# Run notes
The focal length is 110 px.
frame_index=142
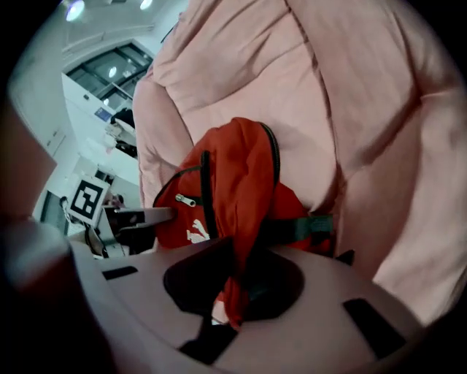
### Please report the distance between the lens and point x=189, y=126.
Roughly 26.8cm

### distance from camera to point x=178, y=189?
Roughly 21.1cm

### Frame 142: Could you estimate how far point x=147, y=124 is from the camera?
Roughly 24.0cm

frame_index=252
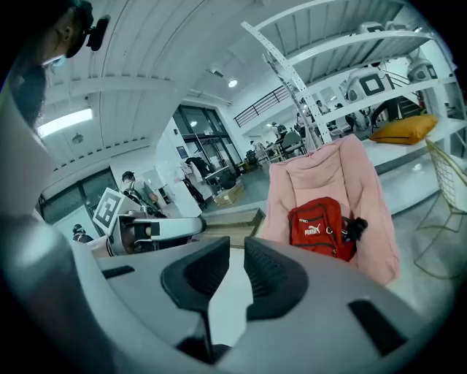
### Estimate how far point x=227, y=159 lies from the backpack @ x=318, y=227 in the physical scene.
Roughly 524.2cm

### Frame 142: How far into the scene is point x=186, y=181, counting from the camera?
Roughly 19.9cm

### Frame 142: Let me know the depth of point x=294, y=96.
Roughly 12.0cm

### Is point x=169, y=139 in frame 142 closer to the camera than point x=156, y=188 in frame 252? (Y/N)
Y

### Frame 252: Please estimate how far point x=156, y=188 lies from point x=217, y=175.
Roughly 151.8cm

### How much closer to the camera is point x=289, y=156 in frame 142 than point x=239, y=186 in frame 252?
252.6cm

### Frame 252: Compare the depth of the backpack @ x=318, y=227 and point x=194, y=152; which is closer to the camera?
The backpack @ x=318, y=227

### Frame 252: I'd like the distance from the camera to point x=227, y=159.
Roughly 539.4cm

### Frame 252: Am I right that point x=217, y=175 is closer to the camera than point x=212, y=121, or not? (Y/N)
Y

